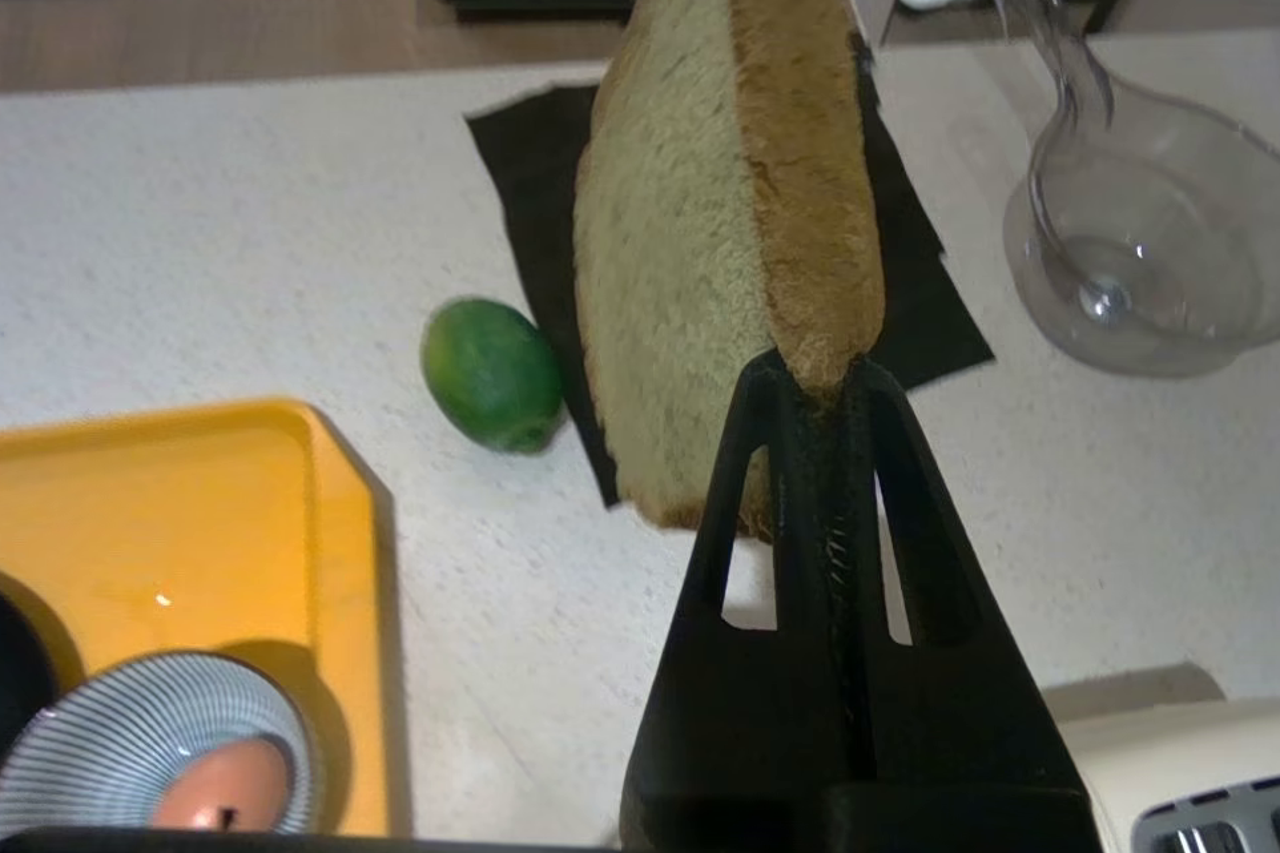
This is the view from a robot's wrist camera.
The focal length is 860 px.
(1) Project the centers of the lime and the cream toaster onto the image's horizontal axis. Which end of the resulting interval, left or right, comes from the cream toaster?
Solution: right
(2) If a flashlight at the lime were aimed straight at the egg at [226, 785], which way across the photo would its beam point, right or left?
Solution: left
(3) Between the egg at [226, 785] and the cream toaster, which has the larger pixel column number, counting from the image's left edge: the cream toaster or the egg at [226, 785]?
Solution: the cream toaster
